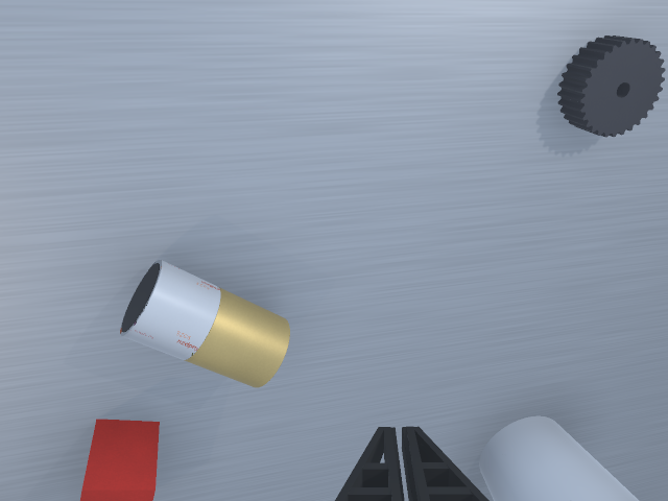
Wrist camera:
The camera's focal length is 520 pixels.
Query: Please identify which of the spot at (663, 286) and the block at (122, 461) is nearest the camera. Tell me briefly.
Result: The block at (122, 461), it seems.
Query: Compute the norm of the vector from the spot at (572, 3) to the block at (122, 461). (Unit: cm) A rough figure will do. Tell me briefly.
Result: Just about 27cm.
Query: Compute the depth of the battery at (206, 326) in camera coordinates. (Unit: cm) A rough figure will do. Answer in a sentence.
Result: Its depth is about 20cm.
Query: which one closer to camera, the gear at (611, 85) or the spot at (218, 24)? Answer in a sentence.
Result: The spot at (218, 24) is in front.
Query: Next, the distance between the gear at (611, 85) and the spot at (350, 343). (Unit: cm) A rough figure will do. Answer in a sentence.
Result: They're about 16cm apart.
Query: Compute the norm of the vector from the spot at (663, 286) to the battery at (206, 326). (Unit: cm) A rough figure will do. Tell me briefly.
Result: Best guess: 26cm.
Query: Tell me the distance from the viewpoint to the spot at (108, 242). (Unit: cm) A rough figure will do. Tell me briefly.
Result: About 21cm from the camera.
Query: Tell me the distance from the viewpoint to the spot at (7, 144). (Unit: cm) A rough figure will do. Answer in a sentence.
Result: I'd estimate 18cm.
